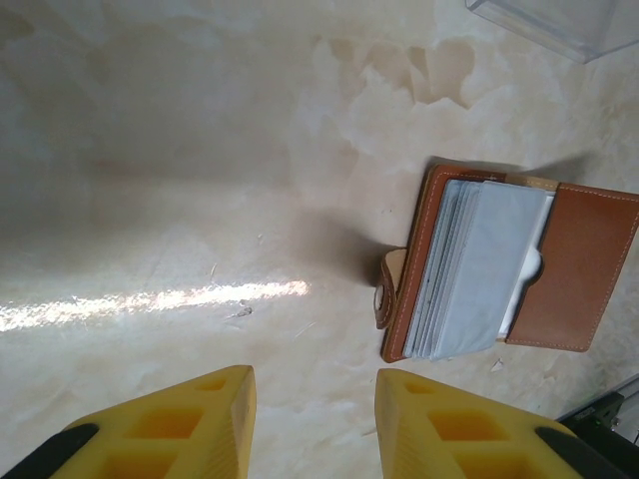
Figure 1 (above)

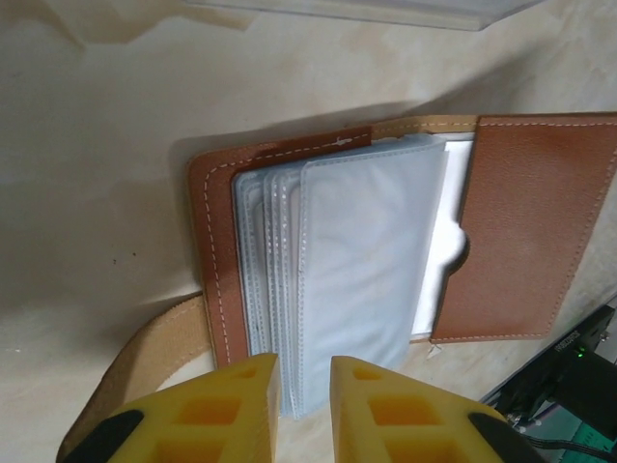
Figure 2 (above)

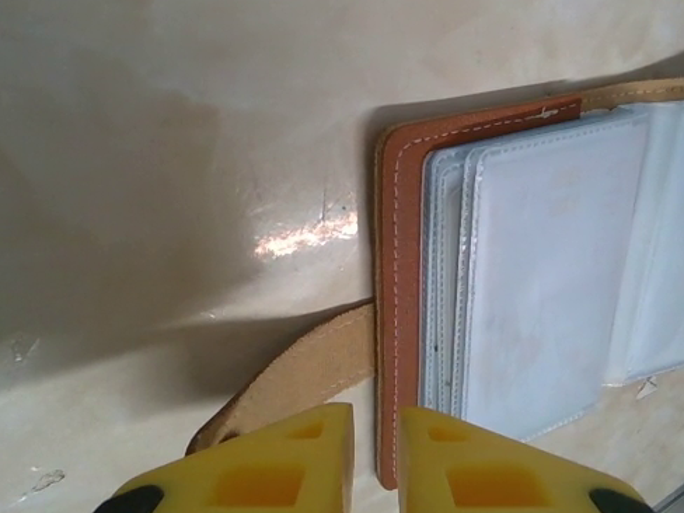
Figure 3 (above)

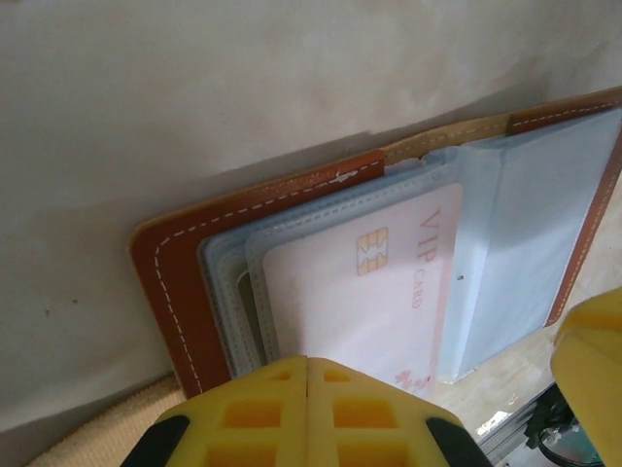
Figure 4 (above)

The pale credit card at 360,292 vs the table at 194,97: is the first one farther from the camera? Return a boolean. true
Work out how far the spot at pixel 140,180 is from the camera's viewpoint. approx. 2.6 in
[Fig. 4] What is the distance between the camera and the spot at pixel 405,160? approx. 3.7 in
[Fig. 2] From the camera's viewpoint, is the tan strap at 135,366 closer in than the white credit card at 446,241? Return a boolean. true
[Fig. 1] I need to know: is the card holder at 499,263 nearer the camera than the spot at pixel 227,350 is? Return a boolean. false
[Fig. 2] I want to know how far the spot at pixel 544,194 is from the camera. approx. 5.7 in
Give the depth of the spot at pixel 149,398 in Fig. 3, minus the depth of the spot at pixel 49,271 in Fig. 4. 1.8 in
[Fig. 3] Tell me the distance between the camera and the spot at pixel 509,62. approx. 4.7 in
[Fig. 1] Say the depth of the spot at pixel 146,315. approx. 5.2 in
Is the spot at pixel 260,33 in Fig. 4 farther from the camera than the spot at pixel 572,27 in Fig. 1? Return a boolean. false
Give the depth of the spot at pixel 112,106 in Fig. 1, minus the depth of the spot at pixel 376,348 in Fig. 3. -1.1 in
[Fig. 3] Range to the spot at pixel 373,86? approx. 4.1 in
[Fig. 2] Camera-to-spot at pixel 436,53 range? approx. 4.9 in
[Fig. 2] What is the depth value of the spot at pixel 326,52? approx. 4.0 in
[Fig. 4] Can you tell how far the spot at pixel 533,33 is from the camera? approx. 4.1 in
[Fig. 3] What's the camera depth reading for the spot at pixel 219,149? approx. 3.8 in
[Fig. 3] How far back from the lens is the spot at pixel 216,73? approx. 3.6 in
